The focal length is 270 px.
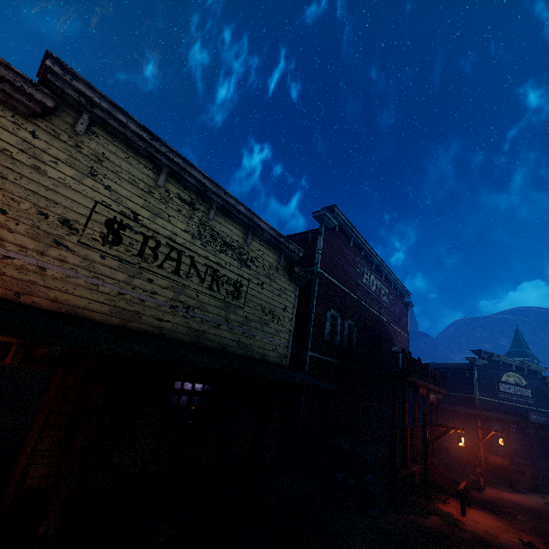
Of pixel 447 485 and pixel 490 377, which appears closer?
pixel 447 485

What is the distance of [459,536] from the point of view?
8.90 metres

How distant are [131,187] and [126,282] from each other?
91.9 inches

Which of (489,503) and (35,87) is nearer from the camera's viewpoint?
(35,87)

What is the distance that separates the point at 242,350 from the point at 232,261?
2.93m

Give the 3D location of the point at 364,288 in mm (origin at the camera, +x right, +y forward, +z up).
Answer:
(5771, 17672, -911)

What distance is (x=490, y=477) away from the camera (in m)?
18.1

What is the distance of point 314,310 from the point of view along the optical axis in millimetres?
12703

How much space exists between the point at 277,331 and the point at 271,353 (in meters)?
0.86

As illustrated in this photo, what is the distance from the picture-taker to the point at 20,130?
5180 mm

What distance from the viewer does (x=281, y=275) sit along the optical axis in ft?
36.0

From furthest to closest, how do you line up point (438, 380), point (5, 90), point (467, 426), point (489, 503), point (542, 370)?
point (542, 370) → point (467, 426) → point (438, 380) → point (489, 503) → point (5, 90)

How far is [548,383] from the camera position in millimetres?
26344

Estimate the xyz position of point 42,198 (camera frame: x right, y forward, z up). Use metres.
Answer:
(-4.51, 5.34, 1.48)

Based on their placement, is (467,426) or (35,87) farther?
(467,426)

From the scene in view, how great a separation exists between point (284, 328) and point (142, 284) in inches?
226

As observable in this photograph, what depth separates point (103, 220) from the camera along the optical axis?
613cm

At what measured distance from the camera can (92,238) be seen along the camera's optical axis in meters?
5.92

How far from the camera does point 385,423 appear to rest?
18.4 meters

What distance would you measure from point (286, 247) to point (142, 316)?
608 cm

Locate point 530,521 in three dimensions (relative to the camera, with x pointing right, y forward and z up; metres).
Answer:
(10.59, 11.35, -10.23)

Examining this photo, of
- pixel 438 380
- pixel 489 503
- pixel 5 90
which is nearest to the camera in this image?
pixel 5 90

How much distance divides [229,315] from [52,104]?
20.9 ft
